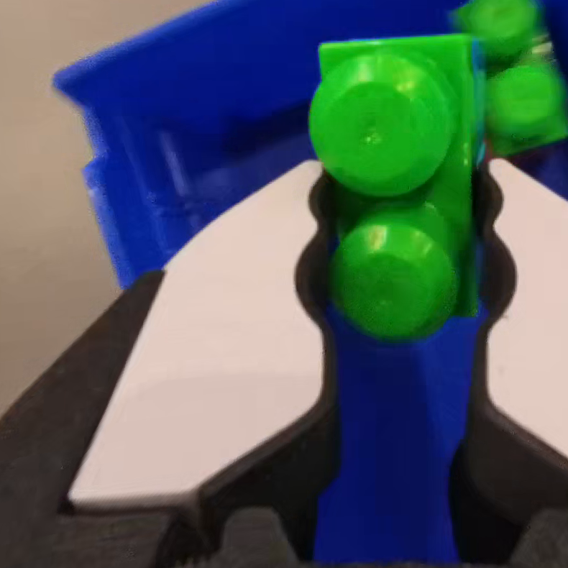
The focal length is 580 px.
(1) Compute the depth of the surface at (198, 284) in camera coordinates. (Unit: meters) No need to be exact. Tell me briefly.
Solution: The camera sees the surface at (198, 284) at a depth of 0.10 meters.
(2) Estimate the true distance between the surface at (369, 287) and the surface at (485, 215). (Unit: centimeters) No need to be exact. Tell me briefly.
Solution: Measured point to point, the surface at (369, 287) and the surface at (485, 215) are 3 centimeters apart.
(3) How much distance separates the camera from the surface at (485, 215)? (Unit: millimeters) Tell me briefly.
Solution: Relative to the camera, the surface at (485, 215) sits at a depth of 114 millimeters.
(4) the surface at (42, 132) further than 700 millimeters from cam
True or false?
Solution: false
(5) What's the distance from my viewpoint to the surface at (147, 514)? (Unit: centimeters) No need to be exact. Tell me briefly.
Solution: The surface at (147, 514) is at a depth of 7 centimeters.
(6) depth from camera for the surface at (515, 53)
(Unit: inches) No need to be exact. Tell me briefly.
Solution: From where the picture was taken, the surface at (515, 53) is about 8 inches away.
